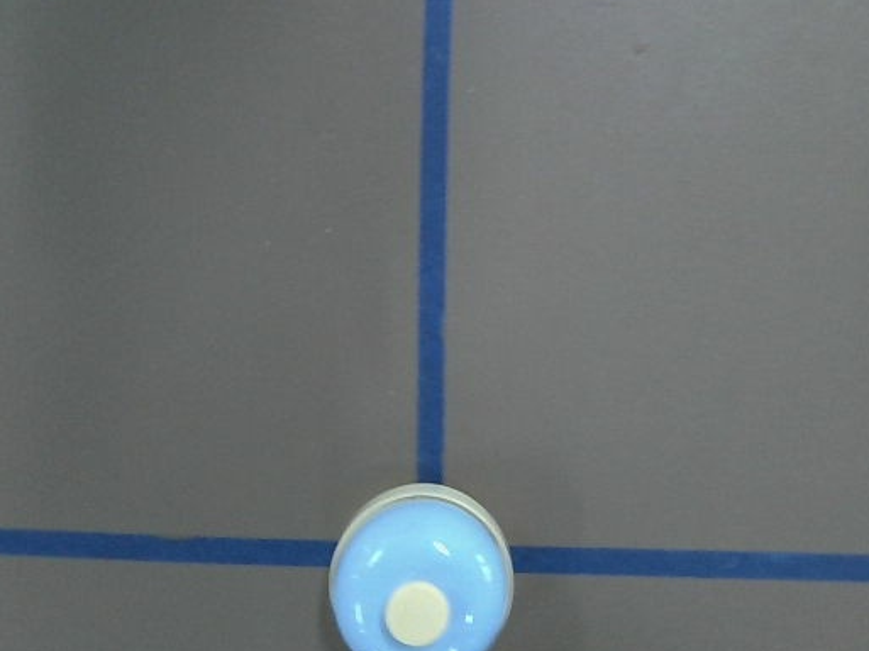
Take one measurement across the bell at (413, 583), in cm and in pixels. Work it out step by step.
Physical size: about 6.0 cm
Opposite edges: (331, 583), (512, 583)
Size in the image = 512 - 331 = 181 px
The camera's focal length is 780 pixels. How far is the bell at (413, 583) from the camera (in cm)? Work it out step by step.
Depth = focal length * physical size / size in the image = 780 * 6.0 / 181 = 25.9 cm
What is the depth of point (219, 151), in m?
0.291
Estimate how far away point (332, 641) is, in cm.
28.4
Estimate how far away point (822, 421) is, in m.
0.276
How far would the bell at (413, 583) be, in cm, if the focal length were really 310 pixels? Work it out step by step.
Depth = focal length * physical size / size in the image = 310 * 6.0 / 181 = 10.3 cm
